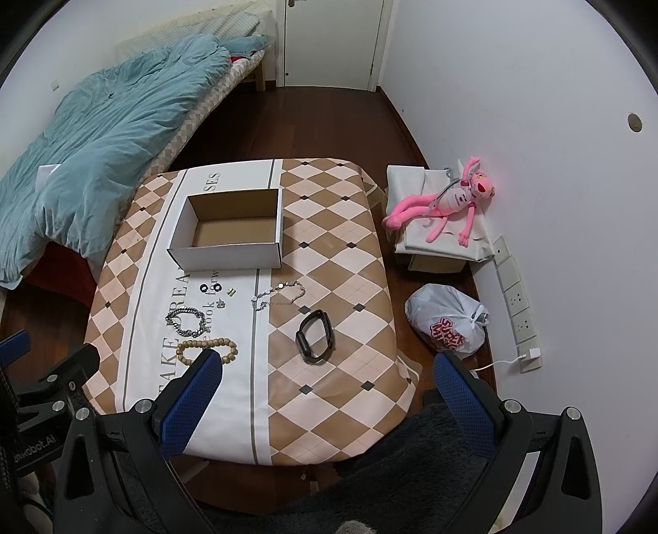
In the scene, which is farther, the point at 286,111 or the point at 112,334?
the point at 286,111

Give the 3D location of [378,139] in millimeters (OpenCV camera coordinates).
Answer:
(329, -900, 1431)

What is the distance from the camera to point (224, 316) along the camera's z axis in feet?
1.187

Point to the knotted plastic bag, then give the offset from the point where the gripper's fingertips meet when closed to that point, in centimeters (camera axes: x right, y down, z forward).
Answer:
(446,323), offset (34.8, 9.1, 54.7)

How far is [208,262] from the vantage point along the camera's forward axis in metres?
0.374

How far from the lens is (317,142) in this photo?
1350 mm

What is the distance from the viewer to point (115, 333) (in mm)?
321

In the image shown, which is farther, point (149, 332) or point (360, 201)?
point (360, 201)

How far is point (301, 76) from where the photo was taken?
174.5 cm

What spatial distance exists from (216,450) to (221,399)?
0.080 metres

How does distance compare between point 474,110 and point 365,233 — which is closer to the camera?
point 365,233

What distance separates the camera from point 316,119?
1502 millimetres

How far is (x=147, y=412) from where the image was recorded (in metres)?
0.059

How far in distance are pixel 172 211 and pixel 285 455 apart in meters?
0.501

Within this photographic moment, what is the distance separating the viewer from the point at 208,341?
334mm

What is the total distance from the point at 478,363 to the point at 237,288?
846 mm

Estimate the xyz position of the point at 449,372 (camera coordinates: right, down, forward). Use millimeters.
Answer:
(52, 40, 93)

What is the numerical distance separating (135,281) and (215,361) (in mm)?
409
